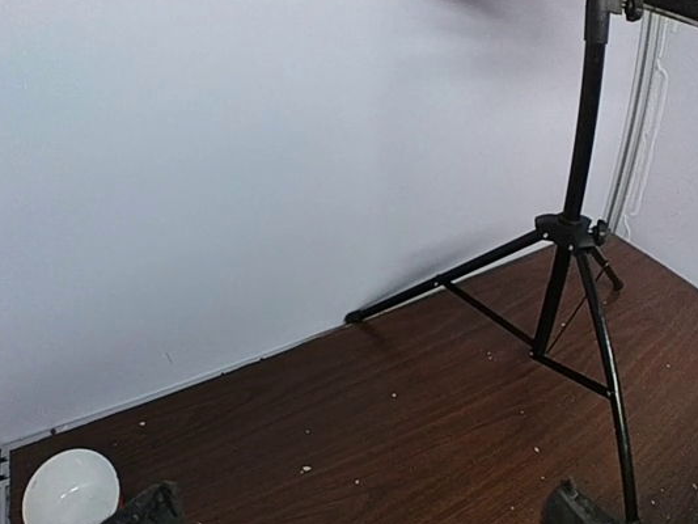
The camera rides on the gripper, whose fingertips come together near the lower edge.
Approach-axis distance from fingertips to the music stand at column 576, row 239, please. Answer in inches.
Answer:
Something like 12.5 in.
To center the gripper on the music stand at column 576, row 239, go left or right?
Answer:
Right, no doubt.
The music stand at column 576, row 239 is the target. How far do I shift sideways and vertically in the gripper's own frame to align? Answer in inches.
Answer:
Shift 8.2 in right and 1.3 in down.
